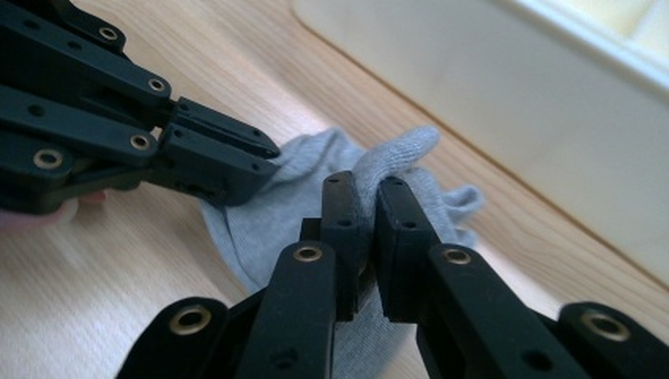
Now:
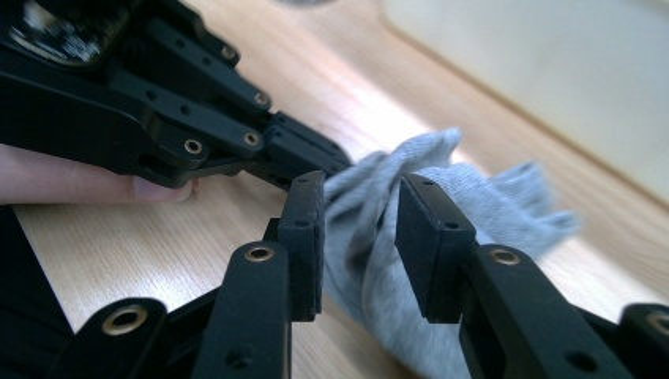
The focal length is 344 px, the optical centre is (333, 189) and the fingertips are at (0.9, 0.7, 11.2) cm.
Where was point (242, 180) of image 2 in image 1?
[149, 192]
